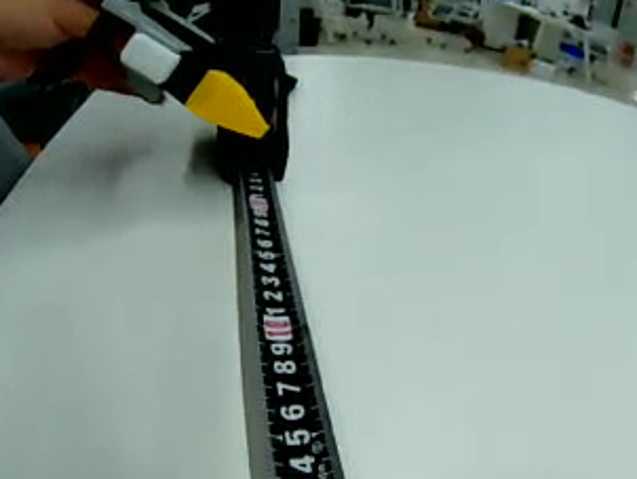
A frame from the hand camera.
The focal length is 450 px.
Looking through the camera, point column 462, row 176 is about 0.333 metres away.
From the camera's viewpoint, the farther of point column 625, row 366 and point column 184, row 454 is point column 625, row 366.
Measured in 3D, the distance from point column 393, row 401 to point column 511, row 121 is 0.402 metres.
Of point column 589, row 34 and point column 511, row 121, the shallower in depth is point column 511, row 121.
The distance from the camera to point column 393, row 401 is 0.167 metres.
